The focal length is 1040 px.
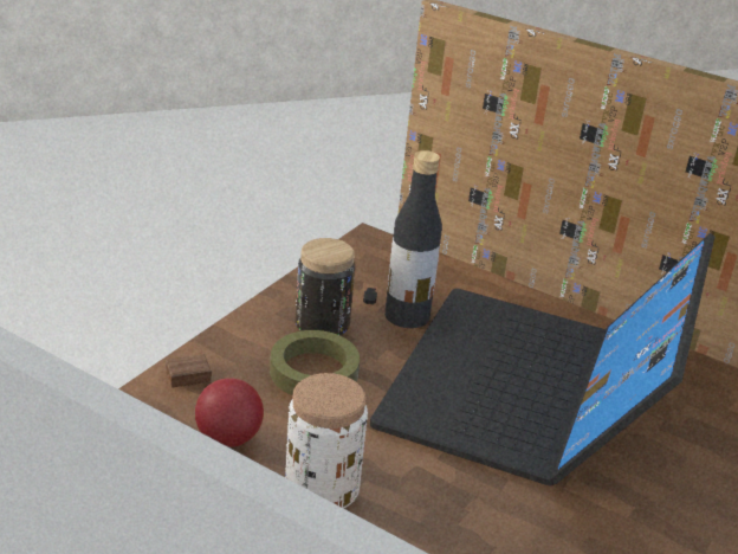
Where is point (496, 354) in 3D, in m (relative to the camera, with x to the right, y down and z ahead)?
(0.158, 0.096, 1.285)

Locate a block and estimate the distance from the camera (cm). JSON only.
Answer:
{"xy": [188, 371], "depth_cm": 119.7}

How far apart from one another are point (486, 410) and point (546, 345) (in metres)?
0.17

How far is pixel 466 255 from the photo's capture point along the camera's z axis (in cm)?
165.4

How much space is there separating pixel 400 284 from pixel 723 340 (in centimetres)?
49.6

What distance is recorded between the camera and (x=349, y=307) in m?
1.29

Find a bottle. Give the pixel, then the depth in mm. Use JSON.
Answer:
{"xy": [415, 249], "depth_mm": 1278}

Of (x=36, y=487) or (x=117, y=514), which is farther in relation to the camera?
(x=36, y=487)

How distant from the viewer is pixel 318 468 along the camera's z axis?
1.01 metres

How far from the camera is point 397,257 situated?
1.30m

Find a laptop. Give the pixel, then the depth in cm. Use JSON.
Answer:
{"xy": [542, 375], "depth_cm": 125.6}

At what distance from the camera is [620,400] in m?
1.08

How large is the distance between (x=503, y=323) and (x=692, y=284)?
0.897ft

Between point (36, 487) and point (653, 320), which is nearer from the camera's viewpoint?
point (36, 487)

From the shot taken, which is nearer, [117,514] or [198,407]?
[117,514]

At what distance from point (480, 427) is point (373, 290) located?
30.2 centimetres

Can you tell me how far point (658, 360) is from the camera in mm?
1067

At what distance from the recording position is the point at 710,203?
1397 mm

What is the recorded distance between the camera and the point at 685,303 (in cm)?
112.5

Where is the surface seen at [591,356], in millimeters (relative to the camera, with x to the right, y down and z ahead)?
(279, 100, 1300)
